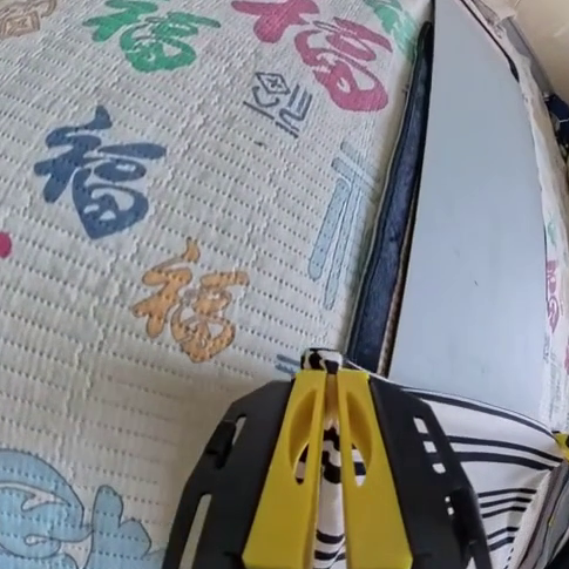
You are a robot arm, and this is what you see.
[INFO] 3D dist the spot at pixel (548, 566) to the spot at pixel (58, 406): 82 cm.
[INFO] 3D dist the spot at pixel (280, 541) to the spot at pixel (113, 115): 22 cm.
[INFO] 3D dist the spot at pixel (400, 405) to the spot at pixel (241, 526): 6 cm.
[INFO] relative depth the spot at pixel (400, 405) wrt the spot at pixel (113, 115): -8 cm.
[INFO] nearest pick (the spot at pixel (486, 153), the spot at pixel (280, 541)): The spot at pixel (280, 541).
